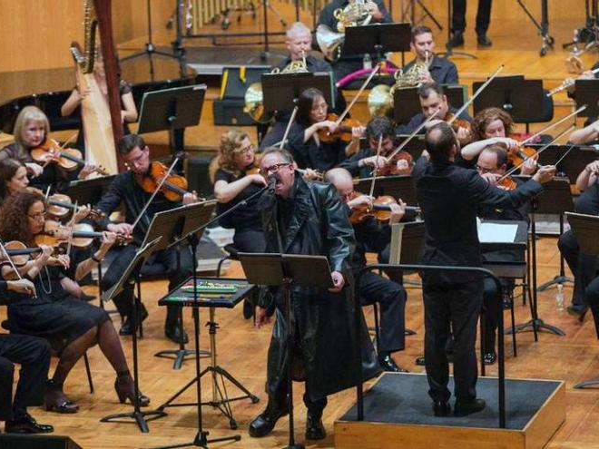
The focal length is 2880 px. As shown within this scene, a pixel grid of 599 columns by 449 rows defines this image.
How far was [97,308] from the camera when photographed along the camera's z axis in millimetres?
14446

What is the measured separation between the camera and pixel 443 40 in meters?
26.5

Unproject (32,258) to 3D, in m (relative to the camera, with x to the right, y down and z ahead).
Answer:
(-1.31, 0.16, 14.09)

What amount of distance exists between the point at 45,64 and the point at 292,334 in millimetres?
13058

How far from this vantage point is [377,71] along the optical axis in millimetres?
20453

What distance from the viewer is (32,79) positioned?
77.8 feet

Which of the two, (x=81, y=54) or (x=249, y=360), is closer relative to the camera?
(x=249, y=360)

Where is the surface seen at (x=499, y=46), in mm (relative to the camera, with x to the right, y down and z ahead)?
(1788, -1589, 25765)

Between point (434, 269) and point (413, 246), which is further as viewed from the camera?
point (413, 246)

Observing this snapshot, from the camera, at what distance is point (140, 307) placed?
16704mm

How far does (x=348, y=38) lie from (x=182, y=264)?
14.4ft

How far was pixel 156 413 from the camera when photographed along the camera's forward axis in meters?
14.2

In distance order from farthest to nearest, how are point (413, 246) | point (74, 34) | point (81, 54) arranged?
point (74, 34) > point (81, 54) > point (413, 246)

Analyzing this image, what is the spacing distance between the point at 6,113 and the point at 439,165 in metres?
9.14

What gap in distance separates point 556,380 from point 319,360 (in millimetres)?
1544

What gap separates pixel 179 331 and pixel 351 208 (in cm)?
162

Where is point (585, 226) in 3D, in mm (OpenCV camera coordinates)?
(1375, 9, 13851)

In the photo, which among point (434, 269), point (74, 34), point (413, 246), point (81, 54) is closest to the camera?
point (434, 269)

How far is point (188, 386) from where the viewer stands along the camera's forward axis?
13.8m

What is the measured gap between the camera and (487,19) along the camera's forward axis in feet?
84.8

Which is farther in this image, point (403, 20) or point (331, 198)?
point (403, 20)

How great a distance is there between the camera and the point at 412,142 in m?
17.4

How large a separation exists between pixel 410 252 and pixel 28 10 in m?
11.0
